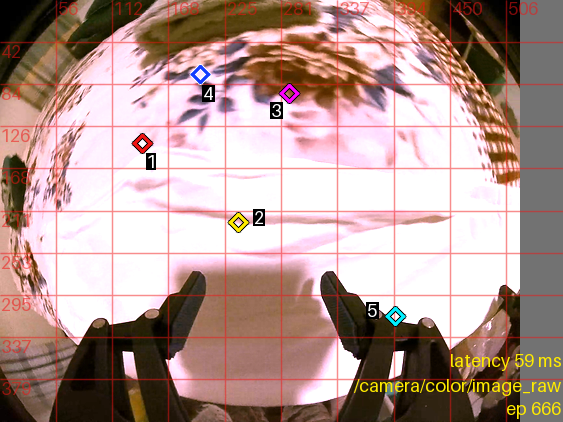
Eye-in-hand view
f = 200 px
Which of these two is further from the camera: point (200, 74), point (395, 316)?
The more distant is point (200, 74).
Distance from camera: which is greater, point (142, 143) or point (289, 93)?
The more distant is point (142, 143).
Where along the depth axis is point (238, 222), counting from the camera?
13.2 cm.
